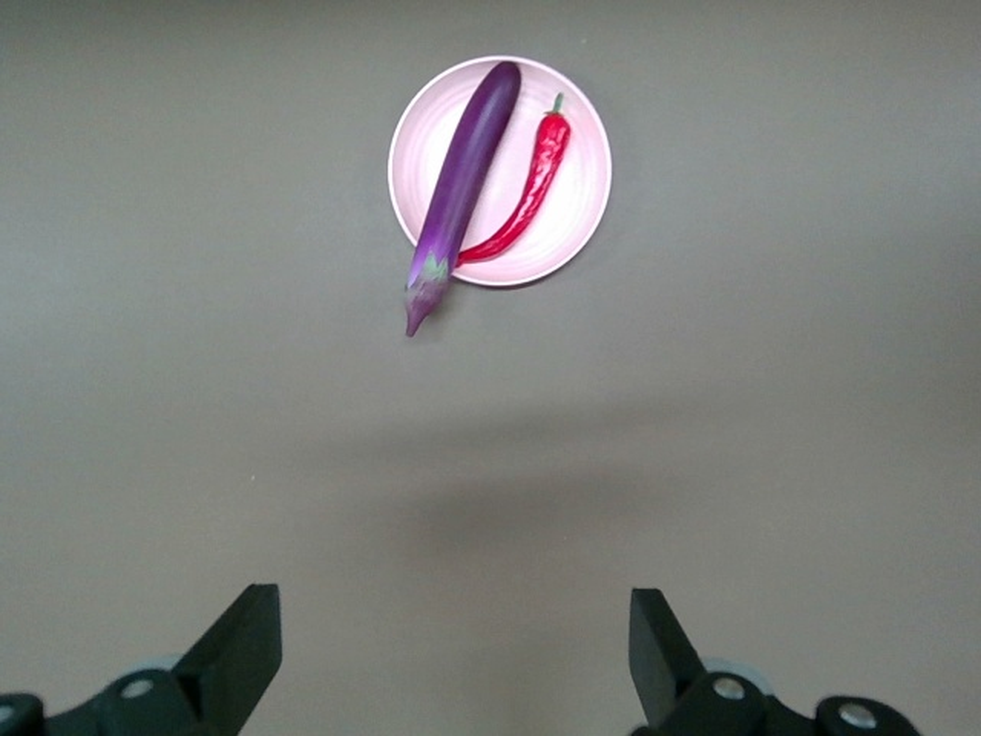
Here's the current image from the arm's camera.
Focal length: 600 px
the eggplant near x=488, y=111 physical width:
3.7 centimeters
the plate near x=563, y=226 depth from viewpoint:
54.7 centimeters
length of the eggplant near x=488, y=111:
24.9 centimeters
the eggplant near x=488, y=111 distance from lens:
50.4 centimeters
